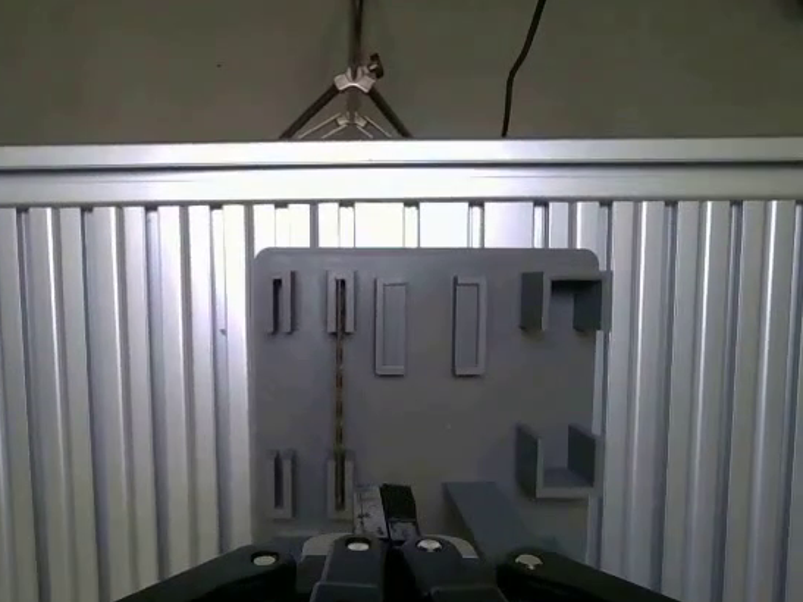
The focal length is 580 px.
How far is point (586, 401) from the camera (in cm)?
35.4
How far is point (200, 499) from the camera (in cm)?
36.9
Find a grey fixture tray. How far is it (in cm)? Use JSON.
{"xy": [469, 344], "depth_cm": 34.5}
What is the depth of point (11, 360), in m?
0.36
